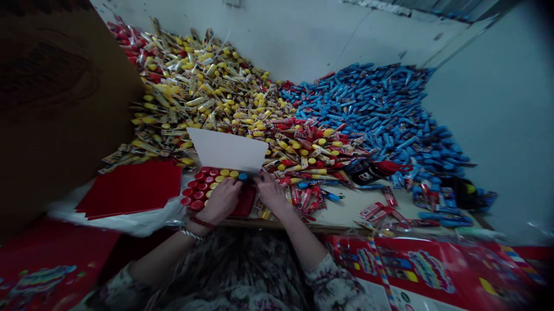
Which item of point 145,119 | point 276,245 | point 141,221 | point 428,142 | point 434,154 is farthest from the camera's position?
point 428,142

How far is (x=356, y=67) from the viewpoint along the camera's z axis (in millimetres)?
876

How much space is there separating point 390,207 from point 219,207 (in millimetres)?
606

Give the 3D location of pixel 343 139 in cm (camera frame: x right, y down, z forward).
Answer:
(35.4, -10.3, 65.8)

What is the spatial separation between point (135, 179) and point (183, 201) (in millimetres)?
287

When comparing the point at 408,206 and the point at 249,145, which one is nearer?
the point at 249,145

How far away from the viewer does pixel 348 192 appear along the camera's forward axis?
1.803 feet

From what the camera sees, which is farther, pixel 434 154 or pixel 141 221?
pixel 434 154

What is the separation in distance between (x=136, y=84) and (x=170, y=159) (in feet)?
1.385

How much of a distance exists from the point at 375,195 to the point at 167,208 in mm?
756

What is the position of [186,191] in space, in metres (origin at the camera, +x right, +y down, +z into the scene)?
(-0.224, 0.127, 0.361)

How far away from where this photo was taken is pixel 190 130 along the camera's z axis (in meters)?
0.282

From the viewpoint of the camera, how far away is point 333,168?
0.566 m

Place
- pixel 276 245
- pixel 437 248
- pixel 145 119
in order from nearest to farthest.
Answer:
pixel 437 248 → pixel 276 245 → pixel 145 119

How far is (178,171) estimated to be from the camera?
0.459 m

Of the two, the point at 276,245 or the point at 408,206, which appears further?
the point at 408,206

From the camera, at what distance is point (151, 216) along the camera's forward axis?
0.370 m

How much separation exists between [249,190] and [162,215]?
24.9 centimetres

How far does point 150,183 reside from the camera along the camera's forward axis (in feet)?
1.513

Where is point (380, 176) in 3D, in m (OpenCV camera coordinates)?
(0.394, 0.101, 0.487)

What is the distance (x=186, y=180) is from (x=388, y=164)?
710 mm

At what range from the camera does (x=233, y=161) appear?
0.380 metres

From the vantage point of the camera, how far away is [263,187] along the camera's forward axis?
335mm
